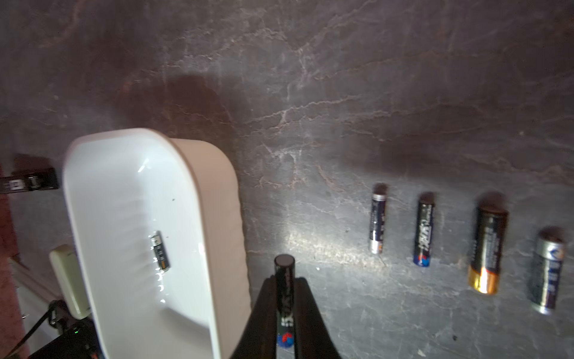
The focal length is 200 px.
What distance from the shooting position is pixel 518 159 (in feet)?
0.39

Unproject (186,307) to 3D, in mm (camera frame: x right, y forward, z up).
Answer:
(-120, 250, -153)

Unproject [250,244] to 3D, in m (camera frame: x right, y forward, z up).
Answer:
(-0.033, 0.200, -0.064)

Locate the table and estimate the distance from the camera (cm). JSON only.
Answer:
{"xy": [310, 124], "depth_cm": 15.9}

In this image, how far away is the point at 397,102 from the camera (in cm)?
13.5

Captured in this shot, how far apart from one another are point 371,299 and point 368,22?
193 mm

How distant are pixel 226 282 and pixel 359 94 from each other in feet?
0.54

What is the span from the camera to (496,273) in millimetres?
120

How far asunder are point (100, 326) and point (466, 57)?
1.233ft

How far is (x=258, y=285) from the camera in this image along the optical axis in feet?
0.67

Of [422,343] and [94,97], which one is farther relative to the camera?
[94,97]

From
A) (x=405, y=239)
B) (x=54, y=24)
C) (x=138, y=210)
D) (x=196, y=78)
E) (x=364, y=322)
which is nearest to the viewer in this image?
(x=405, y=239)

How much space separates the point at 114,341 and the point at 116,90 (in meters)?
0.26

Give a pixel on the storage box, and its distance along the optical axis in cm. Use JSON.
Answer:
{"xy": [217, 186], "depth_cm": 14.9}

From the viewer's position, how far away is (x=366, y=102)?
0.14 metres

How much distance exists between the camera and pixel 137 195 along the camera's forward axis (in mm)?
233

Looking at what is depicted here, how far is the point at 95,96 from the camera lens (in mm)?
254

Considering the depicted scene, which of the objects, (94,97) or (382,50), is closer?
(382,50)

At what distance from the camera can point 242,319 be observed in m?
0.18
